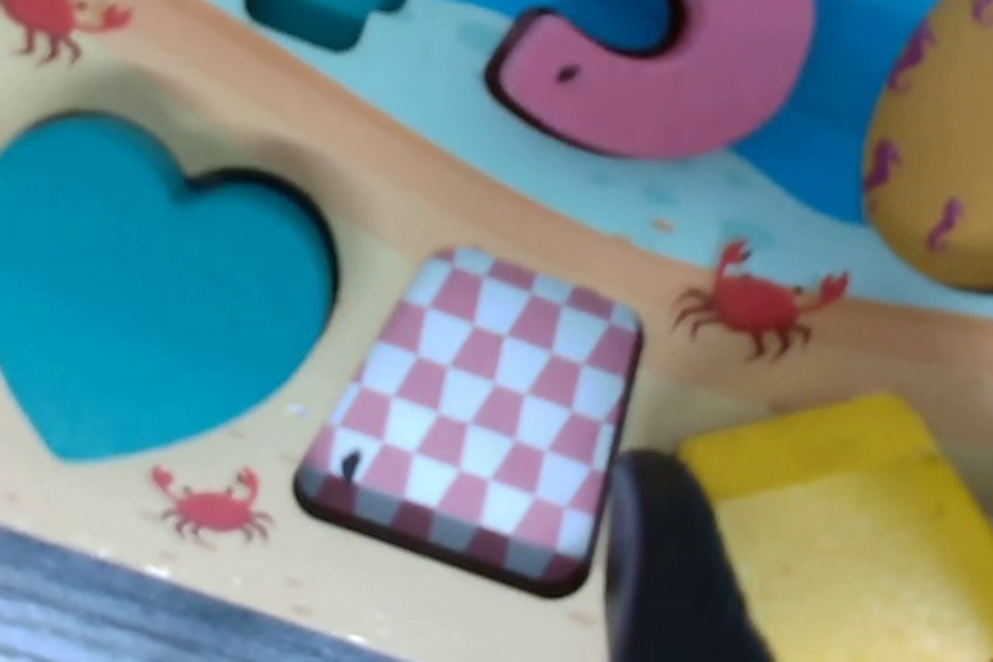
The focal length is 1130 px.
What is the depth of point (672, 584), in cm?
8.5
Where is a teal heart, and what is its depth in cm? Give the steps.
Position in the image: (152, 302)
Edges: (89, 116), (214, 427)
Apparent span = √((214 − 89)² + (427 − 116)²) = 335 px
Real span ≈ 3.3 cm
Depth = focal length × real span ÷ apparent span = 1130 × 3.3 ÷ 335 = 11.1 cm
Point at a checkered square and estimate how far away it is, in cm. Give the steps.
Position in the image: (468, 436)
Edges: (432, 545), (530, 274)
Apparent span = √((530 − 432)² + (545 − 274)²) = 288 px
Real span ≈ 3.3 cm
Depth = focal length × real span ÷ apparent span = 1130 × 3.3 ÷ 288 = 12.9 cm
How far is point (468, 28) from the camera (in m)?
0.108
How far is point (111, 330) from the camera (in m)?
0.109
